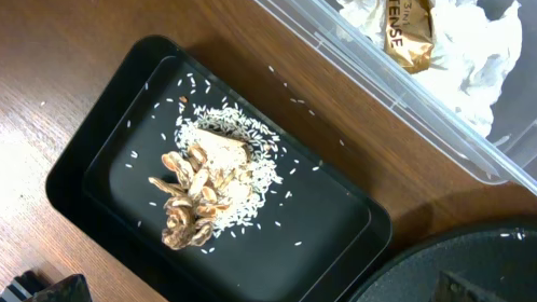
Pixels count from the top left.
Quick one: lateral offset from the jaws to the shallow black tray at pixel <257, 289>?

0.006 m to the left.

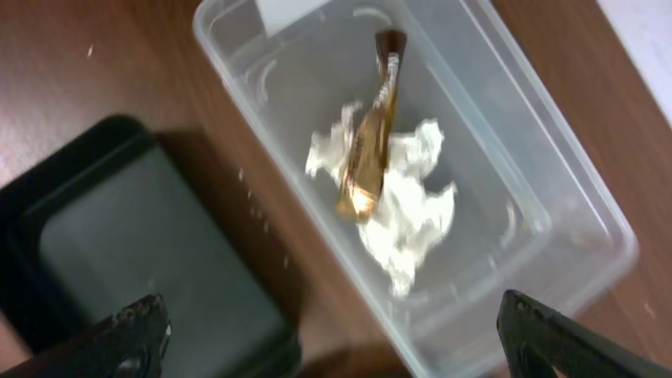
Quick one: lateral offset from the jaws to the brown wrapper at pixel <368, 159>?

0.028 m to the right.

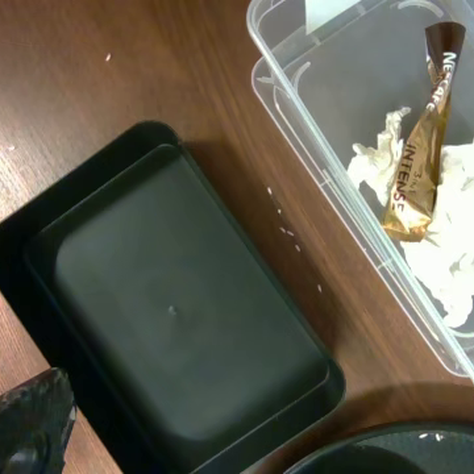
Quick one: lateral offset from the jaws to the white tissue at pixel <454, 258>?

0.136 m to the right.

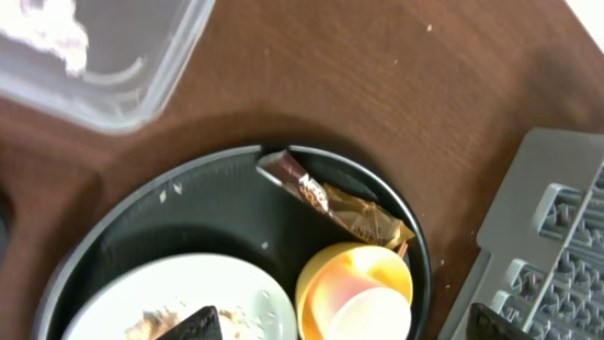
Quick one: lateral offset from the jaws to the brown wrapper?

0.007 m to the right.

